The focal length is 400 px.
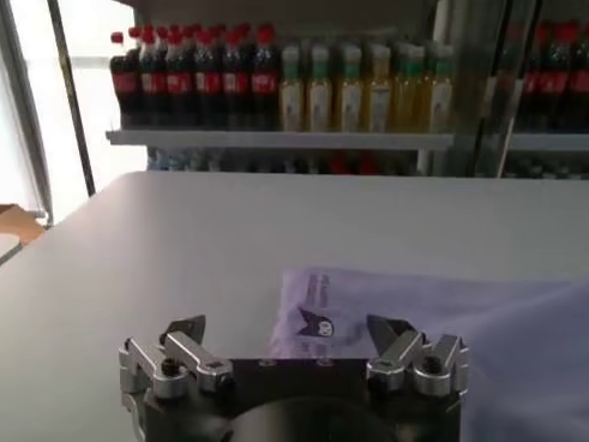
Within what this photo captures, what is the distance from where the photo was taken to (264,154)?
1272 mm

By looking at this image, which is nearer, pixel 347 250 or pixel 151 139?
pixel 347 250

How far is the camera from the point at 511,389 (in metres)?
0.221

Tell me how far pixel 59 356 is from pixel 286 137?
83.7cm

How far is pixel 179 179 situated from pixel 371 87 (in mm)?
646

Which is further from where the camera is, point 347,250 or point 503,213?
point 503,213

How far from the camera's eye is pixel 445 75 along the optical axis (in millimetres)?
968

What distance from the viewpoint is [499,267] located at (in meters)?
0.329

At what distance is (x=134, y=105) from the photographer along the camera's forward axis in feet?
3.264

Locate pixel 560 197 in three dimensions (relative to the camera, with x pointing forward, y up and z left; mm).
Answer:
(458, 26, -292)

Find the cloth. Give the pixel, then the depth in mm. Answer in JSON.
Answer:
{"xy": [444, 318], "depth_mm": 274}

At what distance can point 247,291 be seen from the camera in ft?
0.948

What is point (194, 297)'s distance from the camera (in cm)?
28.0

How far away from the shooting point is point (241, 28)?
1.072m

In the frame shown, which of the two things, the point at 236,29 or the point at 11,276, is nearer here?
the point at 11,276

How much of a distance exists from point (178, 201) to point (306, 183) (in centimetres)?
15.4

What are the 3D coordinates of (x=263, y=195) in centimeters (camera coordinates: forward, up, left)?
(45.1, 2.9, 3.6)

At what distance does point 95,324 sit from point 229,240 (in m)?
0.139
